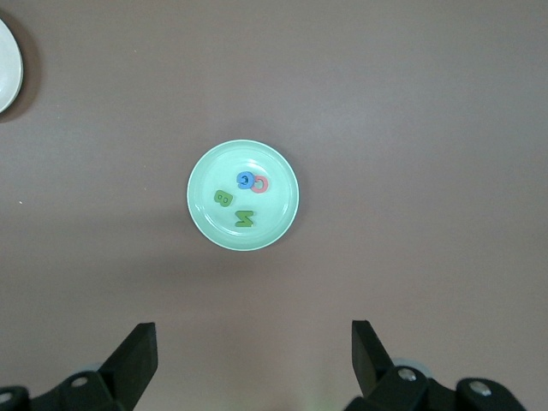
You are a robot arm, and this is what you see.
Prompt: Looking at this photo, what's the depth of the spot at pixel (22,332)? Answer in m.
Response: 0.652 m

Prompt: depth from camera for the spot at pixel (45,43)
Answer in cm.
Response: 57.5 cm

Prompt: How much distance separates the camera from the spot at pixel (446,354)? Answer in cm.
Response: 65.5 cm

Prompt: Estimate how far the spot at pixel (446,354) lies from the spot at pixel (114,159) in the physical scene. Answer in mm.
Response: 743 mm

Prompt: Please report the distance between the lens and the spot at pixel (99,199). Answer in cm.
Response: 61.3 cm

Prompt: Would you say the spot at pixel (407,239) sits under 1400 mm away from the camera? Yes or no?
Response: Yes

